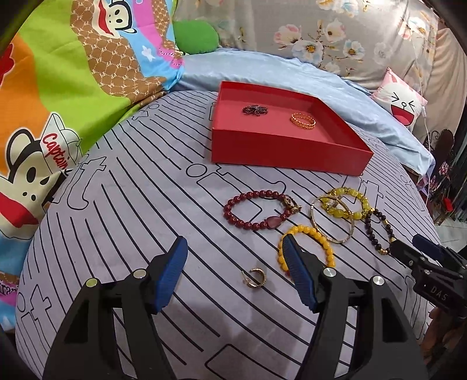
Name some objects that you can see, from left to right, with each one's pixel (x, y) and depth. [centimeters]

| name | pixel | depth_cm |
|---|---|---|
| dark bracelet | [257, 110] | 34.3 |
| red box | [271, 139] | 19.7 |
| dark red bead bracelet | [292, 207] | 18.5 |
| gold bangle | [294, 117] | 33.7 |
| gold bracelet | [312, 232] | 16.9 |
| gold bracelet | [331, 209] | 19.2 |
| light blue blanket | [352, 102] | 52.4 |
| dark bracelet | [374, 242] | 16.3 |

